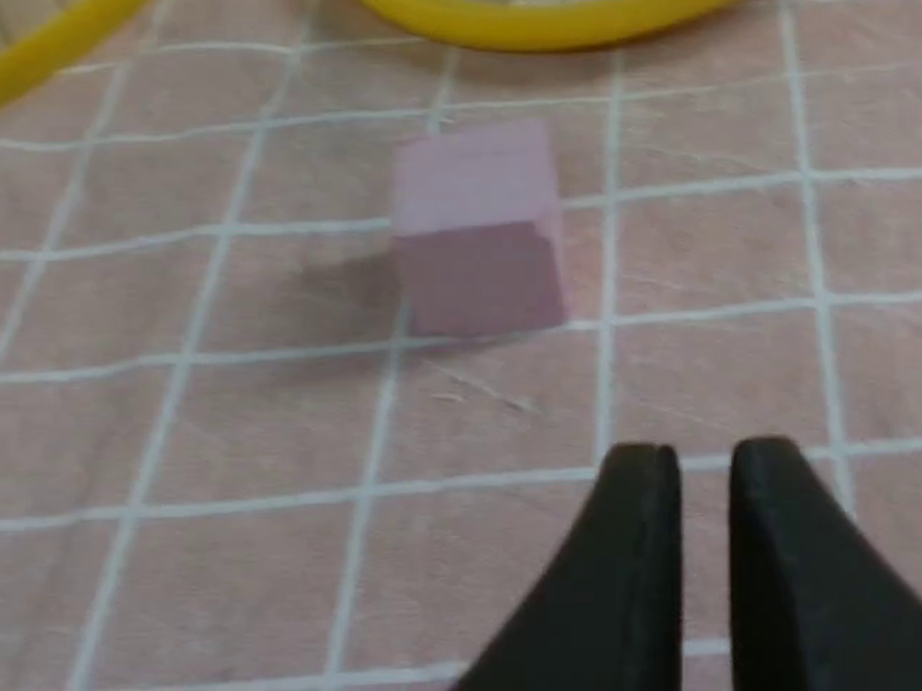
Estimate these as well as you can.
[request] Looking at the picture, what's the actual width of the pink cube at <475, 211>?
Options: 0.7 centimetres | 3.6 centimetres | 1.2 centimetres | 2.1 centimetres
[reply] 3.6 centimetres
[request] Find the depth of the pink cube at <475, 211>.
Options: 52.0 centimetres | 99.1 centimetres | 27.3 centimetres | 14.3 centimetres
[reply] 27.3 centimetres
